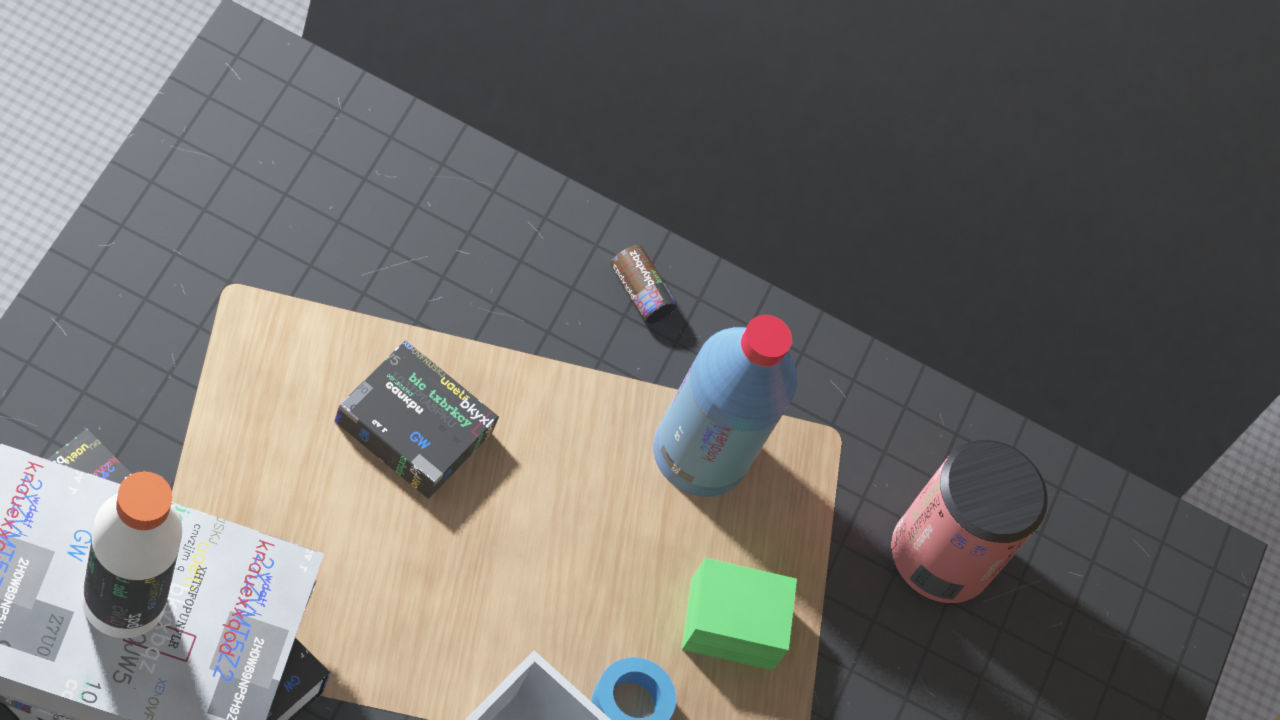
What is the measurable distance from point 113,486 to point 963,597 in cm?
57.6

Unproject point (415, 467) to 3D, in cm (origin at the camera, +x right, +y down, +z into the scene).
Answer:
(-14.6, 7.0, 181.6)

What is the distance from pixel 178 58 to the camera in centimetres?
296.5

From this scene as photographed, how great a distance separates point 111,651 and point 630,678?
344 mm

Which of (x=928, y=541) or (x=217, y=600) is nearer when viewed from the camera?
(x=217, y=600)

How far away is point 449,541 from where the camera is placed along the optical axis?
1.825 metres

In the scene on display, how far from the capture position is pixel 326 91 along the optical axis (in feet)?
6.449

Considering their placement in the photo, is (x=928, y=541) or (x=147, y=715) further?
(x=928, y=541)

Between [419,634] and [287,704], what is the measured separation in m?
0.116

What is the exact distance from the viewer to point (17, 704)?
1.659 meters

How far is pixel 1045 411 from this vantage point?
2.389 meters

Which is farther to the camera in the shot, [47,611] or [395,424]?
[395,424]

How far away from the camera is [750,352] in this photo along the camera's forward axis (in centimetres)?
175.5

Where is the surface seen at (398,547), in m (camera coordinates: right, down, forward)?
(-0.157, 0.122, 1.814)

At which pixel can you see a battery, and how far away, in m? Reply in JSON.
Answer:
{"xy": [643, 284], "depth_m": 1.924}

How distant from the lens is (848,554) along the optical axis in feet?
6.207

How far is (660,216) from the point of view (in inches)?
94.47

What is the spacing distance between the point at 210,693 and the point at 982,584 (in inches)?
20.99
